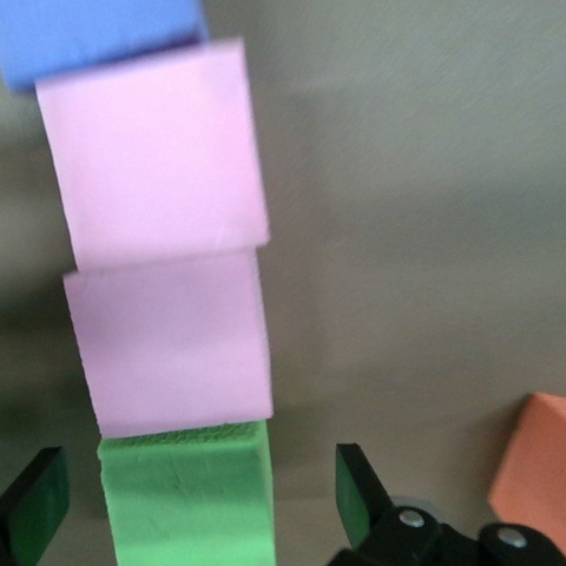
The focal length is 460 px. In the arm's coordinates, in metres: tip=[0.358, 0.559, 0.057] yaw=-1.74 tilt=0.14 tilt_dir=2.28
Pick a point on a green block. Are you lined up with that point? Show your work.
Green block: pixel (190, 501)
Going straight down, the gripper lands at: (204, 450)
Offset right in the image: about -0.005 m
Offset up in the image: about -0.018 m
Image right, in the arm's axes = (cos(yaw), sin(yaw)) = (cos(-1.74), sin(-1.74)) = (-0.168, -0.986)
Image up, in the arm's axes = (-sin(yaw), cos(yaw)) = (0.986, -0.168)
Move = offset right * image right + offset up * image up = -0.005 * (-0.168, -0.986) + (-0.018) * (0.986, -0.168) = (-0.017, 0.008) m
Target = tip + move = (0.358, 0.559) + (-0.017, 0.008) = (0.341, 0.567) m
Length of the move = sqrt((-0.017)^2 + 0.008^2) = 0.019 m
Lined up (within 0.02 m)? 0.019 < 0.02, so yes
